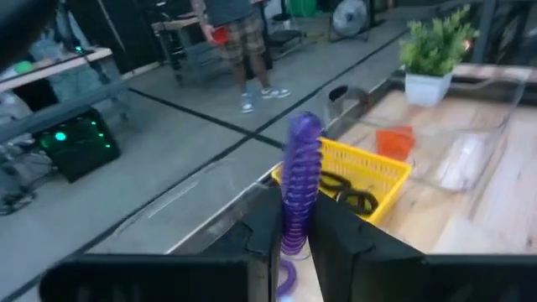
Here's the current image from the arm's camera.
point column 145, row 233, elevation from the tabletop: 7.3 centimeters
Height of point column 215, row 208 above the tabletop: 3.1 centimeters
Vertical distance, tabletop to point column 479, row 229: 0.0 centimeters
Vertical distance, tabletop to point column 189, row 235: 2.3 centimeters
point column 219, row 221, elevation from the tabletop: 1.8 centimeters
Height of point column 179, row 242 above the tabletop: 2.2 centimeters
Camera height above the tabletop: 29.6 centimeters
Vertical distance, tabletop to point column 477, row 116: 0.0 centimeters
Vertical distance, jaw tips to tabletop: 21.8 centimeters
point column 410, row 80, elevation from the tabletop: 5.3 centimeters
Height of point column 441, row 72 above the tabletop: 7.5 centimeters
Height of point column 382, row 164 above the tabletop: 4.9 centimeters
